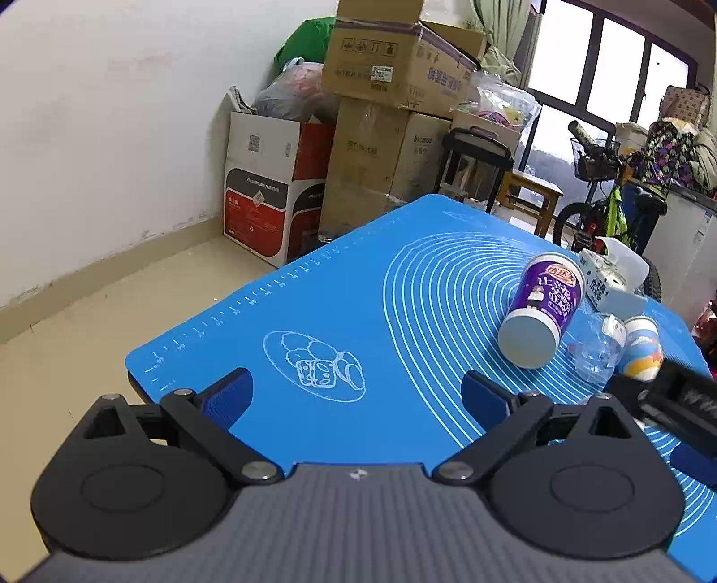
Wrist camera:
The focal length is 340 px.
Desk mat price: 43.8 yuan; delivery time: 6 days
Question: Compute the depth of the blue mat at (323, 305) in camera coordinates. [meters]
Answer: 0.286 m

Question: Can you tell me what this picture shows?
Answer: A black gripper is held over a table with a blue mat and a few cups on it, in a room with stacked cardboard boxes, stools and a bicycle by the window.

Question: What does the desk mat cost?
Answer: 43.8 yuan

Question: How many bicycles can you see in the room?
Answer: There is one bicycle.

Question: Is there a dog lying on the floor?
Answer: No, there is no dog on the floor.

